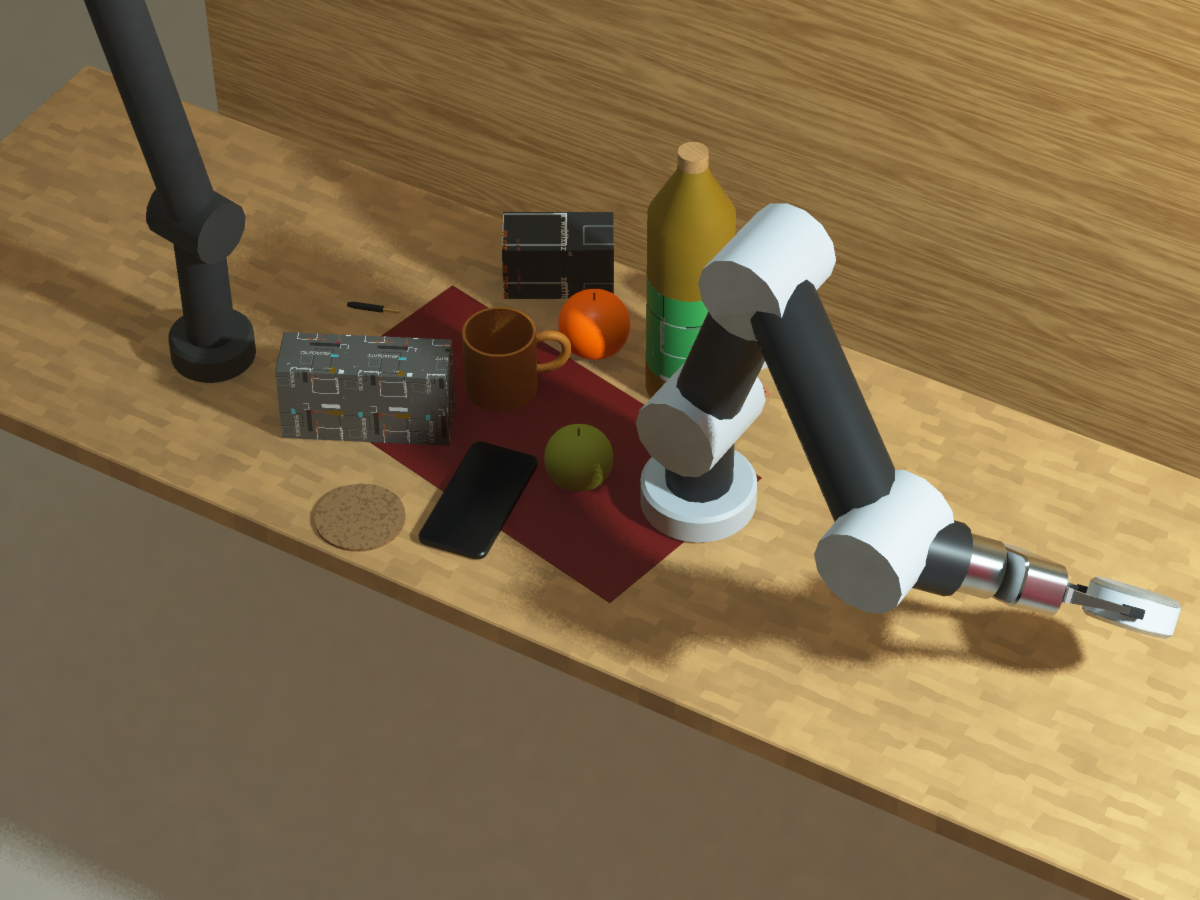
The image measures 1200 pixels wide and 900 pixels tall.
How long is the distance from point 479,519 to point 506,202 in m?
0.789

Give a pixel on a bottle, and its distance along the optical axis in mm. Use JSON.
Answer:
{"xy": [679, 259], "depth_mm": 2874}

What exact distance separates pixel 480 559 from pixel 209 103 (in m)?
1.864

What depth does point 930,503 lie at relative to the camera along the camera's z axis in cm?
256.9

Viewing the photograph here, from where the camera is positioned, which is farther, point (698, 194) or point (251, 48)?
point (251, 48)

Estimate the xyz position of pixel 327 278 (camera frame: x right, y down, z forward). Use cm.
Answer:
(-29.6, -18.6, 317.1)

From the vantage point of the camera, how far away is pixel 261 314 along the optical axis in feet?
10.269

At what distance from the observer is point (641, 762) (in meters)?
3.618

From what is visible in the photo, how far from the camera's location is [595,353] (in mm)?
3043

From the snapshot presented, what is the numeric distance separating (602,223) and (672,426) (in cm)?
40.1

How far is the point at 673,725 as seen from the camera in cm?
366.0

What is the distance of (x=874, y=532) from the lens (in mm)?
2534

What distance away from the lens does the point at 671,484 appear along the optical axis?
9.456 feet

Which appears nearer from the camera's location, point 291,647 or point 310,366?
point 310,366

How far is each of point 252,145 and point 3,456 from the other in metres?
0.866

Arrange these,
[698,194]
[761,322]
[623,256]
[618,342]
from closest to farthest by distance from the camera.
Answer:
[761,322], [698,194], [618,342], [623,256]

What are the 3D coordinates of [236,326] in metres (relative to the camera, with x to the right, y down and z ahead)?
(-0.381, -0.129, 3.065)

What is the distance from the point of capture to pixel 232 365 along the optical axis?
304.2 cm

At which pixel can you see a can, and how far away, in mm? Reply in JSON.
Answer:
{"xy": [1152, 603], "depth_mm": 2624}
